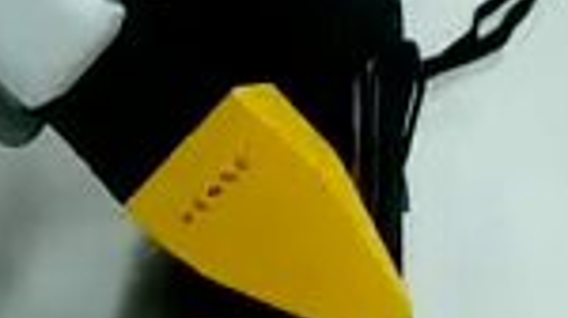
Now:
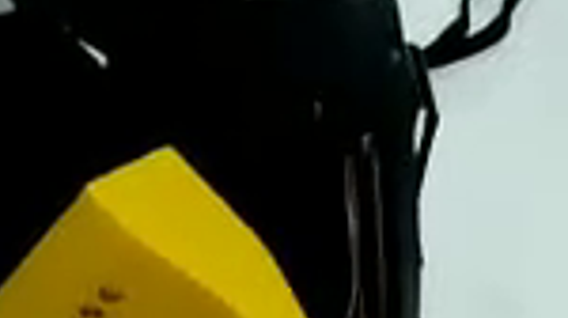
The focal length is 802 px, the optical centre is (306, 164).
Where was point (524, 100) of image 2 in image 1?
[534, 113]
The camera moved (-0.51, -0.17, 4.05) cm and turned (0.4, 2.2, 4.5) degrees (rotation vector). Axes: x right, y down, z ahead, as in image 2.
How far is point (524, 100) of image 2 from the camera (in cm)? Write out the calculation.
Match in image 1: (534, 113)
Lens distortion: too large to triangulate
Depth: about 23.7 cm
